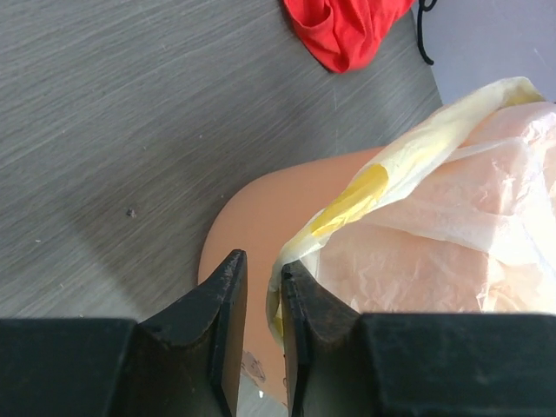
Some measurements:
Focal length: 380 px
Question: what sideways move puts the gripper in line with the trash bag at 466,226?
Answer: right: 90 millimetres

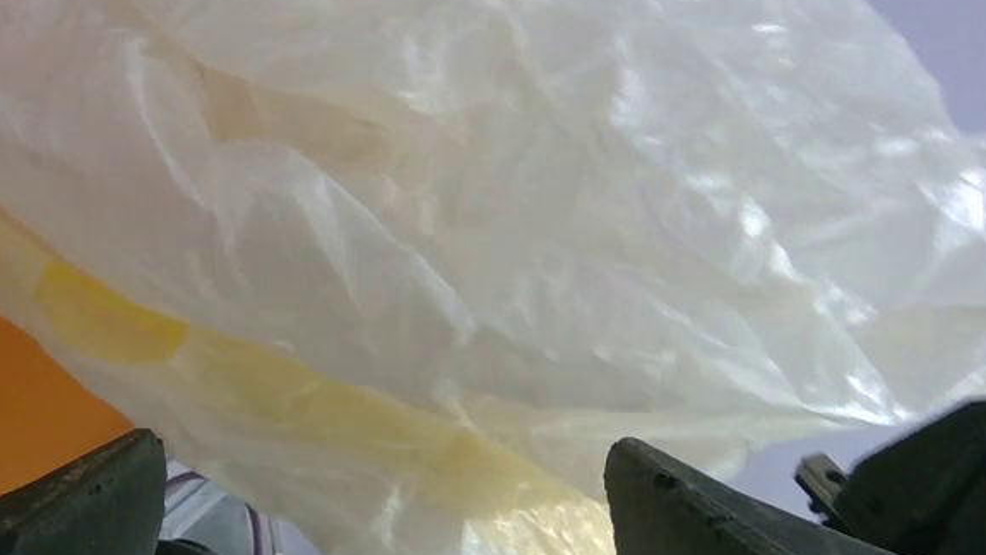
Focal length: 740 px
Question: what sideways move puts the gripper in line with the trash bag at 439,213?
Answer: right: 11 millimetres

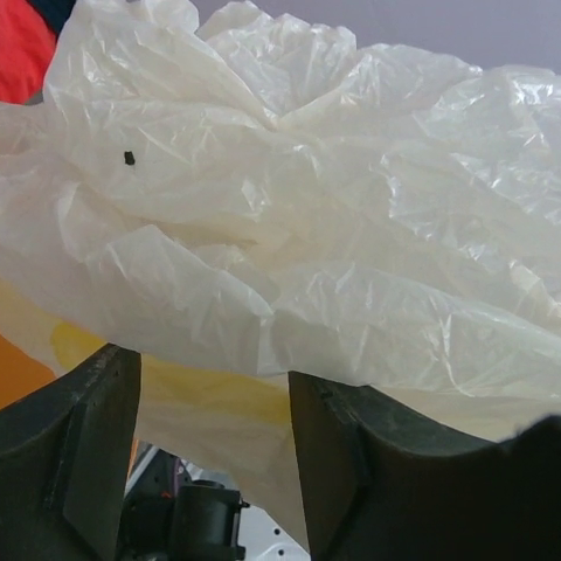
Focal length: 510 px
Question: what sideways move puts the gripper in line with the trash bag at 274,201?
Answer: right: 17 millimetres

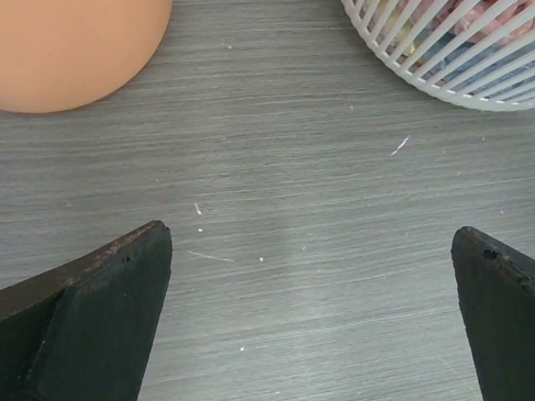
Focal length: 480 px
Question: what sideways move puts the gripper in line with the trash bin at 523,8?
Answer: right: 110 millimetres

